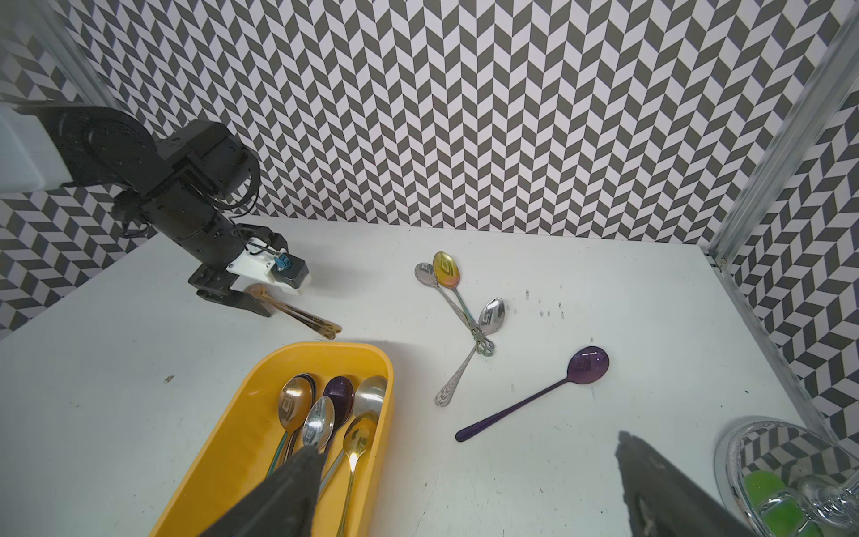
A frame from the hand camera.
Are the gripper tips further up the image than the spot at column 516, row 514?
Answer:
Yes.
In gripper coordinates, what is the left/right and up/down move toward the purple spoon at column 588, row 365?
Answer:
Shift 176 mm right and 175 mm down.
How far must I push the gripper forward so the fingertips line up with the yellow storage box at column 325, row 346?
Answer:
220 mm along the approach axis.
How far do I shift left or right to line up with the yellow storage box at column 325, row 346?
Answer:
Estimate: 146 mm left.
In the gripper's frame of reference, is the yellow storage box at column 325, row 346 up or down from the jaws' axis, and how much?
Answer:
Go 137 mm down.
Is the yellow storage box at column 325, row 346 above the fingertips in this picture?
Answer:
Yes.
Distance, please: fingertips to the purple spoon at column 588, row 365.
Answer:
It's 342 mm.
